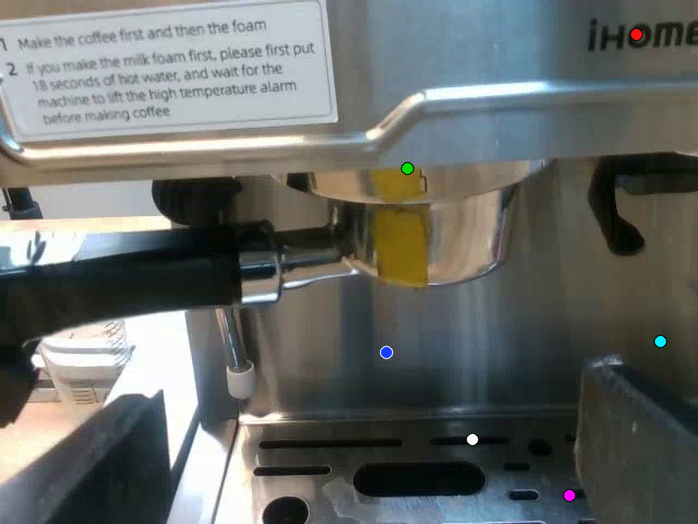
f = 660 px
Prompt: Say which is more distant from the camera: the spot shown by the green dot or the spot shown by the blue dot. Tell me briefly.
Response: The spot shown by the blue dot, by depth.

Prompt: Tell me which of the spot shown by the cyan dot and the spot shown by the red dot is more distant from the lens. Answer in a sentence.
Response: The spot shown by the cyan dot is deeper.

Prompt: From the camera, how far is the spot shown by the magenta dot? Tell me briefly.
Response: 27.7 cm.

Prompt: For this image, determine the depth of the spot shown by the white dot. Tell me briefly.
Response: About 30.9 cm from the camera.

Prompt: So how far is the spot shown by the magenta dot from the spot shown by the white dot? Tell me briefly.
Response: Somewhere around 4.9 cm.

